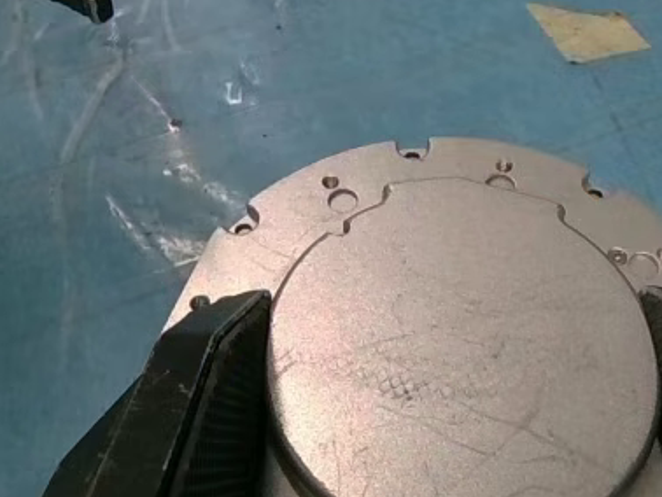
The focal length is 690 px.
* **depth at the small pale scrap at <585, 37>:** 19.5 centimetres.
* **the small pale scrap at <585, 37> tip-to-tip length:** 2.9 centimetres.
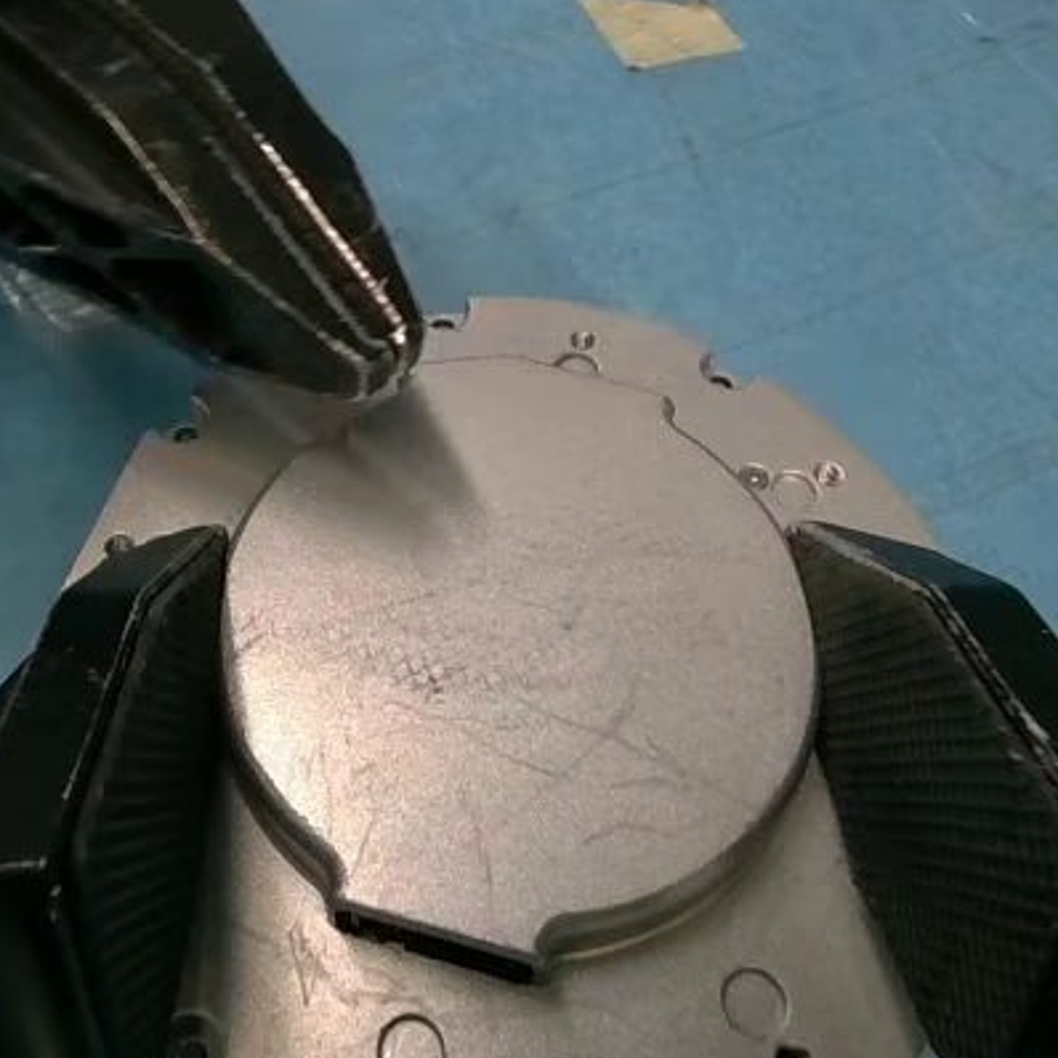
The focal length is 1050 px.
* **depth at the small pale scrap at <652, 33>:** 20.7 centimetres.
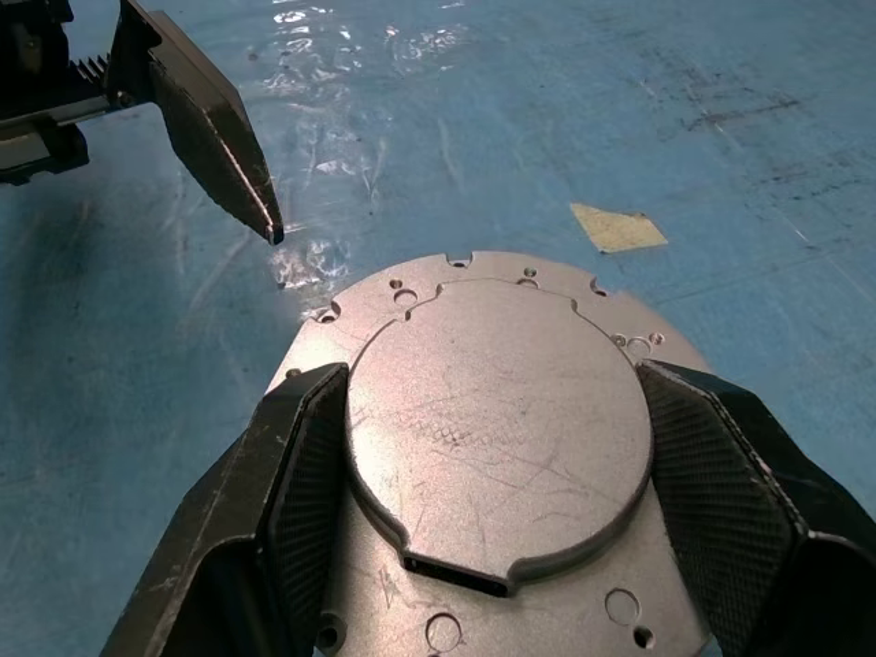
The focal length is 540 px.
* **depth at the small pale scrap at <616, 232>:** 18.9 centimetres.
